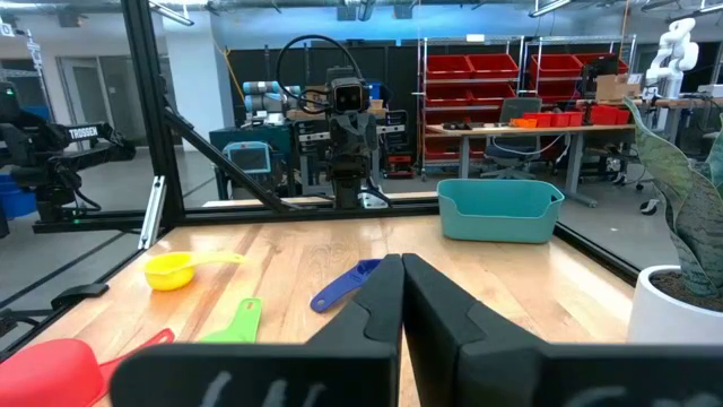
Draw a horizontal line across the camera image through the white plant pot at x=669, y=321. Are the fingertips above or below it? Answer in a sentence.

In the camera image, the fingertips are above the white plant pot at x=669, y=321.

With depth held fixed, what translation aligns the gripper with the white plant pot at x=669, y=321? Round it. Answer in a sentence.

That's 25 centimeters right and 15 centimeters down.

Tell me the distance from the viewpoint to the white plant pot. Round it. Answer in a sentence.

The white plant pot sits about 31 centimeters away.

